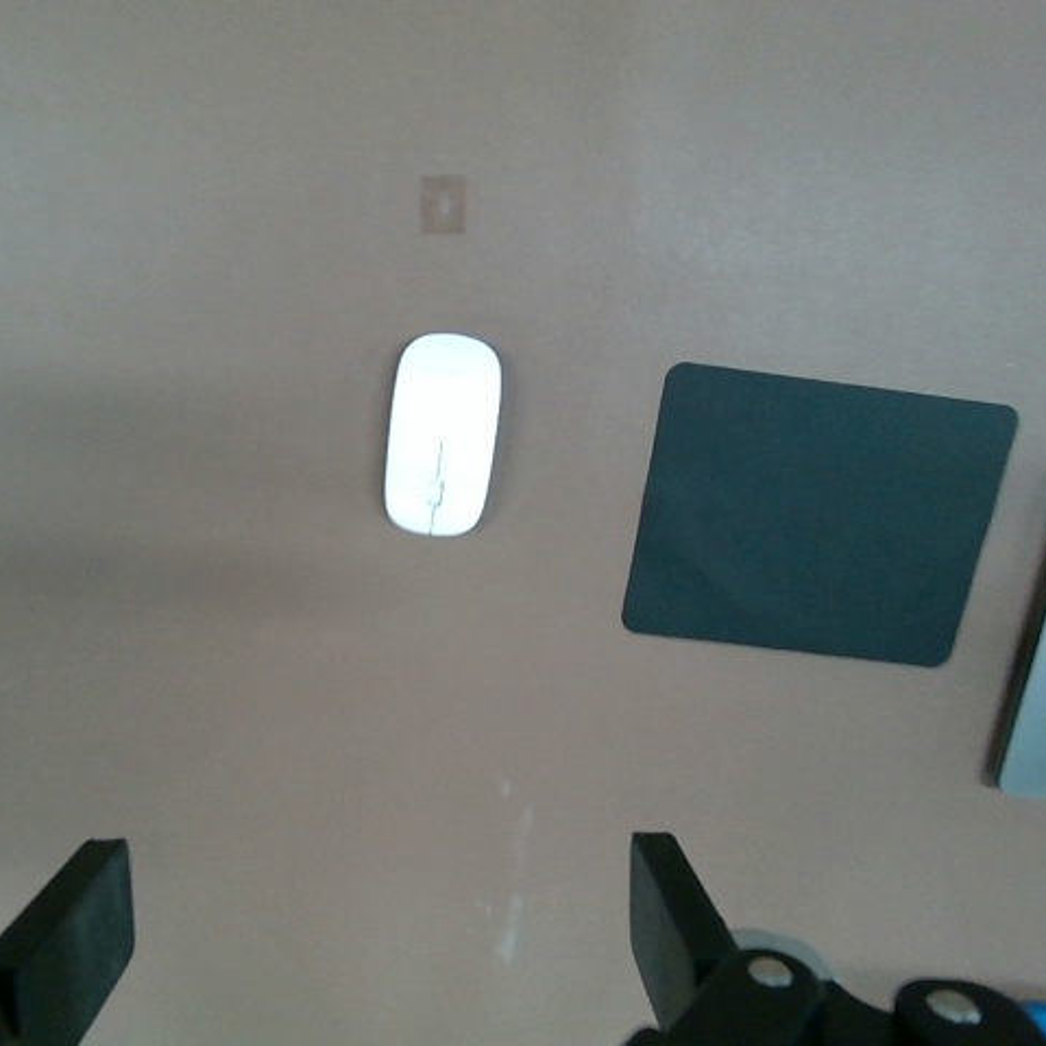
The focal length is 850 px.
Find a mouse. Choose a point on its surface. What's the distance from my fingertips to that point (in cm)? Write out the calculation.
Where the fingertips would meet: at (385, 851), depth ~ 16.4 cm
Mouse: at (443, 426), depth ~ 46.4 cm
Forward = object depth - fingertip depth = 46.4 - 16.4 = 30.0 cm
Right of the fingertips ~ 1.3 cm
Down from the fingertips ~ -12.1 cm
Distance = sqrt(forward**2 + right**2 + down**2) = sqrt(30.0**2 + 1.3**2 + (-12.1)**2) = 32.4 cm
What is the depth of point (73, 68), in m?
0.435
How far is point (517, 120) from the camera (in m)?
0.442
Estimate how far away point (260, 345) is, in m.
0.471
